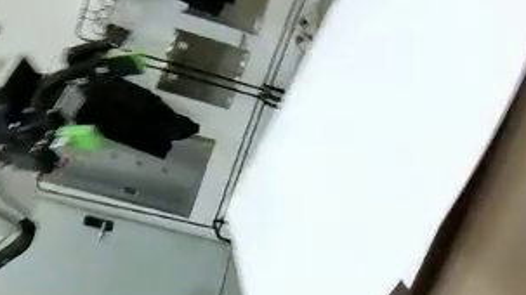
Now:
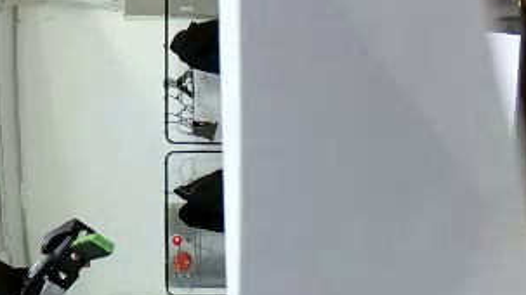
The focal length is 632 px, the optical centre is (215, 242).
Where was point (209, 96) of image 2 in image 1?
[131, 2]
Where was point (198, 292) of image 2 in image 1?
[71, 191]
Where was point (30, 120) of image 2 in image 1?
out of view
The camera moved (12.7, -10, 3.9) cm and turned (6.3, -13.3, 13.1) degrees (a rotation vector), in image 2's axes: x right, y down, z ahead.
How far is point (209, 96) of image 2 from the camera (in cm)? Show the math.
Same point in image 1: (131, 2)
Lens distortion: too large to triangulate
Depth: about 378.6 cm
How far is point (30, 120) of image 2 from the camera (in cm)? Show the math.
Same point in image 1: out of view, so can't triangulate
Depth: about 394.1 cm
